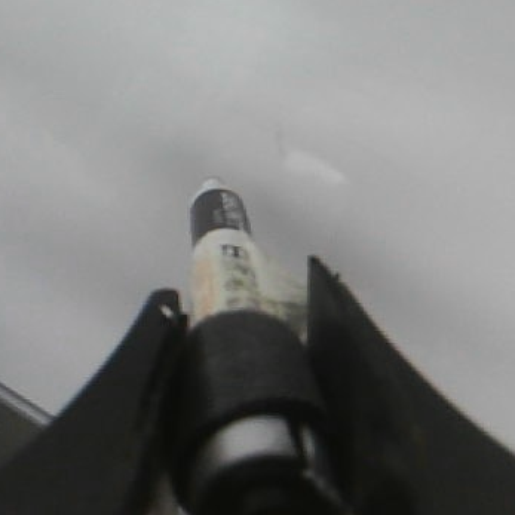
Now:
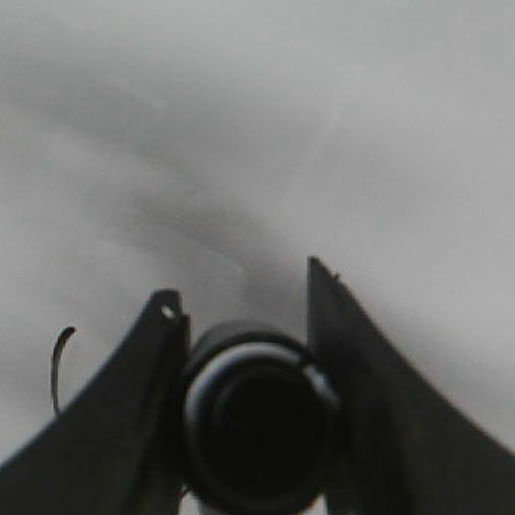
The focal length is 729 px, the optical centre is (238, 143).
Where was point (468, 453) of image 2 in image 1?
on the gripper
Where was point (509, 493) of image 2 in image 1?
on the gripper
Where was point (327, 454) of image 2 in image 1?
on the gripper
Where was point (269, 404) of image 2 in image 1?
on the gripper
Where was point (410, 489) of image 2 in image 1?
on the gripper
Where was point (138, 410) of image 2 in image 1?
on the gripper
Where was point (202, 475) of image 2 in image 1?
on the gripper
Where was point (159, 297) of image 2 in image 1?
on the gripper
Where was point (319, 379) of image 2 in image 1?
on the gripper
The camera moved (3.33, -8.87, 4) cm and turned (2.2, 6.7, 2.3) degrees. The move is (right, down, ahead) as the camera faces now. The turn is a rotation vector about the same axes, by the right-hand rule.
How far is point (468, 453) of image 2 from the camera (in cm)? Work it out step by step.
Match in image 1: it moves with the camera, so can't triangulate
Depth by eye ≈ 7.0 cm
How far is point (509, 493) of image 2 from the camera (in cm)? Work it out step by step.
Match in image 1: it moves with the camera, so can't triangulate
Depth by eye ≈ 6.5 cm
